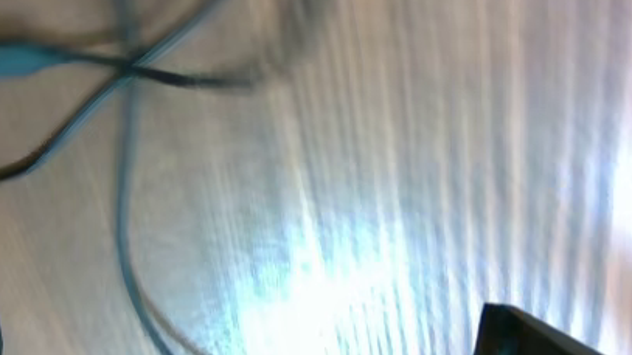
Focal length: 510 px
From the look of it, the spot at pixel (x=98, y=211) is 19.9 cm from the camera.
The front-to-back separation from the spot at pixel (x=156, y=132) back to the spot at pixel (x=326, y=341) is 4.5 cm.
The depth of the spot at pixel (x=145, y=203) is 19.6 cm.
The spot at pixel (x=107, y=134) lies at roughly 18.2 cm from the camera.
As the crow flies, the spot at pixel (x=593, y=123) to the spot at pixel (x=326, y=341) is 13.3 cm.
The z-distance from the camera to the spot at pixel (x=593, y=123) is 17.7 cm.
The depth of the spot at pixel (x=489, y=93) is 17.3 cm.
In the real scene, the spot at pixel (x=107, y=134) and the spot at pixel (x=156, y=132) are separated by 1.9 cm, point to point.
